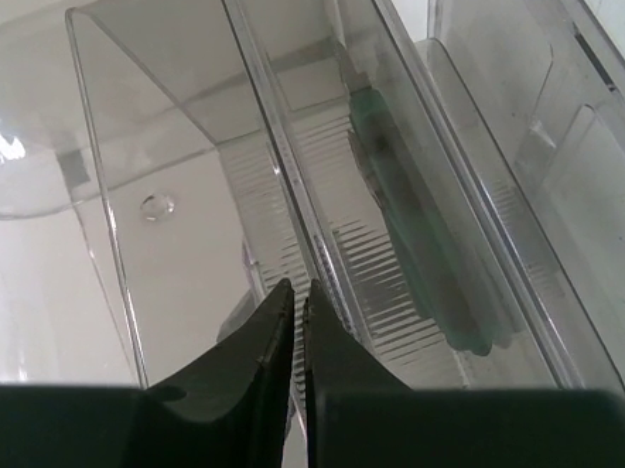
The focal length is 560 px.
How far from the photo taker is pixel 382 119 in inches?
9.99

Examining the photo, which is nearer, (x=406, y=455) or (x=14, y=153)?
(x=406, y=455)

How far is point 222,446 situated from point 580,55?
18.7 centimetres

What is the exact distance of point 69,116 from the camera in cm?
29.8

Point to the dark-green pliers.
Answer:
[423,219]

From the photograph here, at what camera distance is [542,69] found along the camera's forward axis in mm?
216

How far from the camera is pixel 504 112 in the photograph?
274mm

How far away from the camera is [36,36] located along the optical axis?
0.232 metres

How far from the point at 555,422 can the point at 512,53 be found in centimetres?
23.7

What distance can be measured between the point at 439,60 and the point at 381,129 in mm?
117

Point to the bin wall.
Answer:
[154, 135]

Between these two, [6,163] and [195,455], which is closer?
[195,455]

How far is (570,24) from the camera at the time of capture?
18.4 centimetres

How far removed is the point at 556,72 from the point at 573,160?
3.7 cm

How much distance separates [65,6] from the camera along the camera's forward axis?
22.6cm

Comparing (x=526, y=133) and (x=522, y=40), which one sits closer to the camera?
(x=522, y=40)

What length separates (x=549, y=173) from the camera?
0.249m

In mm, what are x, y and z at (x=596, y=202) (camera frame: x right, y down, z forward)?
(113, -12, 217)

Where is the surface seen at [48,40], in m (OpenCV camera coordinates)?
(-0.113, -0.083, 0.236)
